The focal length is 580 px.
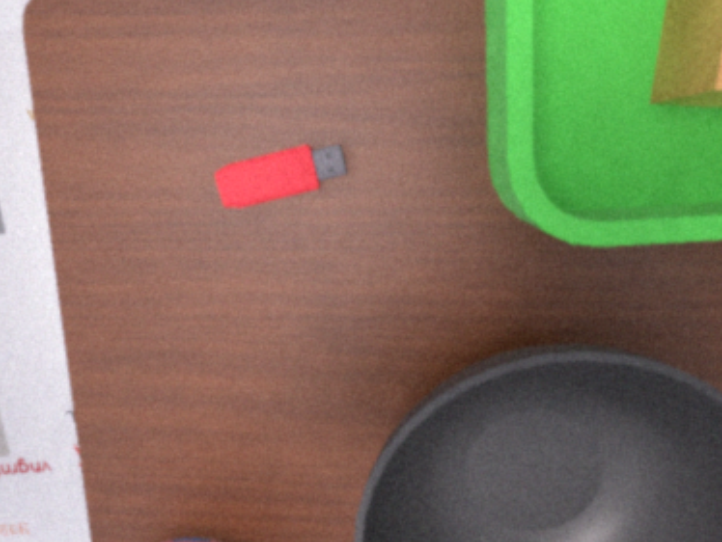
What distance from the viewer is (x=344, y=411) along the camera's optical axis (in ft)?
0.853

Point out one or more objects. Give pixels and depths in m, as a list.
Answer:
- tray (616, 118): 0.227 m
- bowl (583, 488): 0.254 m
- USB stick (278, 174): 0.234 m

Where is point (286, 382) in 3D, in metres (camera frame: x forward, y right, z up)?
(0.259, -0.033, -0.051)

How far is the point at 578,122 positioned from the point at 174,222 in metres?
0.168

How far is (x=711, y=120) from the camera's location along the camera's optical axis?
0.224 m

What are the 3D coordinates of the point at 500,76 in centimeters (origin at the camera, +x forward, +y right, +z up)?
(19.8, 4.6, 6.4)

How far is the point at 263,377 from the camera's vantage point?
26.0cm

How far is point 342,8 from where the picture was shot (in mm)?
229

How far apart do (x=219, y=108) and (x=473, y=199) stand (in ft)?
0.358

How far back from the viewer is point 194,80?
23.8 cm

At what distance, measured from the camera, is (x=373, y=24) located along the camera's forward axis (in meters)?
0.230

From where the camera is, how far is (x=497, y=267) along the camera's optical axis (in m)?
0.243

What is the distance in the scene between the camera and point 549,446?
0.252 m
